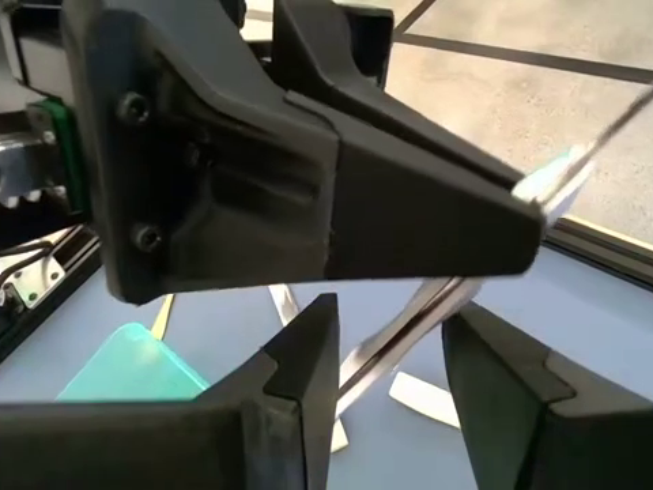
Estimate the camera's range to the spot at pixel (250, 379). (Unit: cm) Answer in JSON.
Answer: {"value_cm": 6.5}
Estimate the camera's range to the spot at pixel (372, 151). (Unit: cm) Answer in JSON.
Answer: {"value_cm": 7.6}
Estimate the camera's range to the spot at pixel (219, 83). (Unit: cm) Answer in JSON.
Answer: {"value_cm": 7.9}
